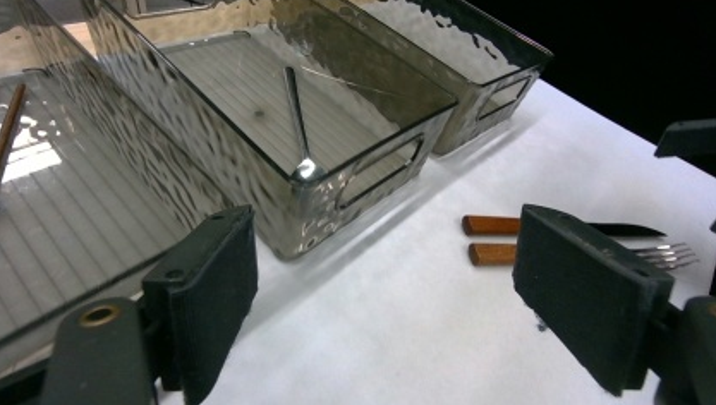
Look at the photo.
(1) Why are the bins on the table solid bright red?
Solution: They aren't red, they're see-through with a smoky grey tint.
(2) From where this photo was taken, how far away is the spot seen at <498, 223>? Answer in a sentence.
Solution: It's roughly 0.293 meters from the lens.
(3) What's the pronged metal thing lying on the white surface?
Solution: It's a fork.
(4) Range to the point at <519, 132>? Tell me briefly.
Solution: Looks like 0.405 meters.
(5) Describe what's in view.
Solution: A dark two-fingered gripper is over a white surface with a wooden-handled fork and knife lying on it, next to clear grey-tinted bins, one of which has a metal utensil inside.
